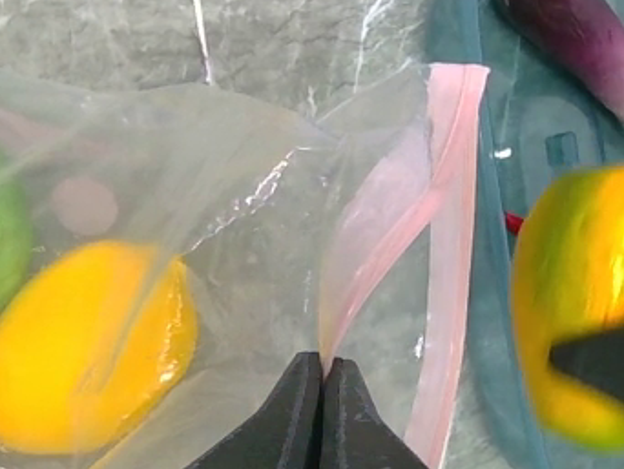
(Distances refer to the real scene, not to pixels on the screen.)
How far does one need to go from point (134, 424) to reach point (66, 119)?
13.8cm

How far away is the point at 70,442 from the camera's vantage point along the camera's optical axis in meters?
0.250

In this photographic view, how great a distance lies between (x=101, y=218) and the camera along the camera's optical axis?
315mm

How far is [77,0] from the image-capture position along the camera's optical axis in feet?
1.061

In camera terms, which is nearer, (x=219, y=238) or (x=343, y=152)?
(x=219, y=238)

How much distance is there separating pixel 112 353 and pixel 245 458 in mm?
171

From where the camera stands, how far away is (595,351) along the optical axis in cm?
22.9

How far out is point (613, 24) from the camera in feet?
1.394

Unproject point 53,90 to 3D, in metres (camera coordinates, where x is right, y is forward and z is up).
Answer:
(-0.110, 0.317, 0.061)

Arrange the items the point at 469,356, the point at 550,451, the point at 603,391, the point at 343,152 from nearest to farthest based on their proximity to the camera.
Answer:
the point at 603,391 < the point at 343,152 < the point at 469,356 < the point at 550,451

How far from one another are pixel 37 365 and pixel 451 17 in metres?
0.298

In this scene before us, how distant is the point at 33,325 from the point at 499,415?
28.6 centimetres

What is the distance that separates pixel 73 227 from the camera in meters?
0.301

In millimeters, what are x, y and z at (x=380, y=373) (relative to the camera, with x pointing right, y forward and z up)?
(38, 386, -76)

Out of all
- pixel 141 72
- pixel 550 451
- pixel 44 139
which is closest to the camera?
pixel 44 139

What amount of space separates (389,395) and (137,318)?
17.8 cm

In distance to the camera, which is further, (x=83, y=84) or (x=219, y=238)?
(x=219, y=238)

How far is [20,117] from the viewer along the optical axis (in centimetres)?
30.9

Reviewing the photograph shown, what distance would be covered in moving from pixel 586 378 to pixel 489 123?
0.220 meters

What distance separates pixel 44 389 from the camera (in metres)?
0.241

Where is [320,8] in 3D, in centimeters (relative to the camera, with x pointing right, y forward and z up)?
(0.5, 37.9, 11.6)

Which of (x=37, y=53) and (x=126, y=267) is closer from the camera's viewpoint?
(x=126, y=267)

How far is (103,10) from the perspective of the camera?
32.8cm
